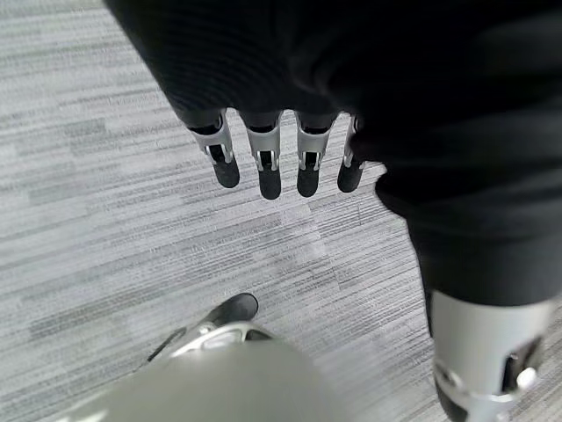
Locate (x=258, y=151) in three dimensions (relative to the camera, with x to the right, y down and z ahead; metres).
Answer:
(-0.016, -0.042, 0.154)

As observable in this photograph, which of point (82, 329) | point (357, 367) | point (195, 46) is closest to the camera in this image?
point (195, 46)

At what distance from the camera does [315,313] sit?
0.58 m

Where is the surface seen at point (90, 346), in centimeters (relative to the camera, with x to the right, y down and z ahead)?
(-35.1, 21.4, 49.2)

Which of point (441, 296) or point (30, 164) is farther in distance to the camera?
point (30, 164)

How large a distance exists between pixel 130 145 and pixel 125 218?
0.503 feet

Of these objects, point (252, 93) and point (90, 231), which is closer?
point (252, 93)

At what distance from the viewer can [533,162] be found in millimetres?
50

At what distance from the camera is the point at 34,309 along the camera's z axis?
484 mm

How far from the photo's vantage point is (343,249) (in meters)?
0.62

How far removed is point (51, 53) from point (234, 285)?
0.62 metres

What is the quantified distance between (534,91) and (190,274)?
0.56m

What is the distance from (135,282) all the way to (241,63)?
55.1 cm

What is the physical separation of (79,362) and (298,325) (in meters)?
0.40

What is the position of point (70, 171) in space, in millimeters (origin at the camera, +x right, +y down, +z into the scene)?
(-421, -107, 536)

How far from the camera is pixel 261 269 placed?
0.57 m

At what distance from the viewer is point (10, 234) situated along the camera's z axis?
0.50m

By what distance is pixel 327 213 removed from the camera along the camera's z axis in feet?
2.04

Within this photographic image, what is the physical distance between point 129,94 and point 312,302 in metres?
0.59

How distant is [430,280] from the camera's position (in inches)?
2.95

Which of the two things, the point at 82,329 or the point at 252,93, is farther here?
the point at 82,329

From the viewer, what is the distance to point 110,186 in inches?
21.49

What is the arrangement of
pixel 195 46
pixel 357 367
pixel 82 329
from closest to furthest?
pixel 195 46 < pixel 82 329 < pixel 357 367
